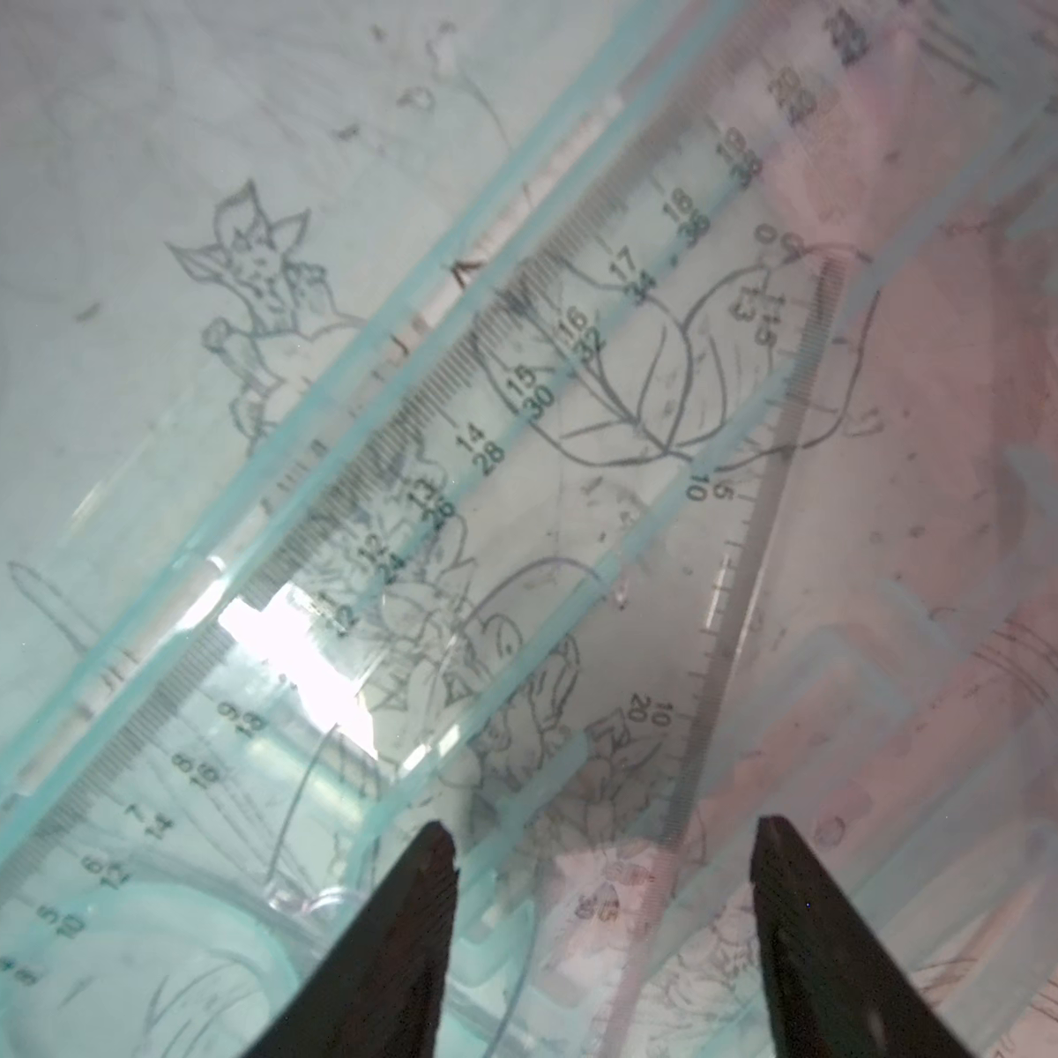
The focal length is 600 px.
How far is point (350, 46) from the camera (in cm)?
8.1
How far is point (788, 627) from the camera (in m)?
0.104
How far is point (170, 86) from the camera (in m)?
0.079
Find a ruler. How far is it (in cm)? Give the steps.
Pixel: (406, 641)
Opposite edges: (254, 456), (684, 827)
Size in pixels = sqrt((684 - 254)^2 + (827 - 456)^2) = 568 px
Actual size ≈ 9.2 cm
Distance from the camera = focal length * actual size / size in pixels = 600 * 9.2 / 568 = 9.7 cm
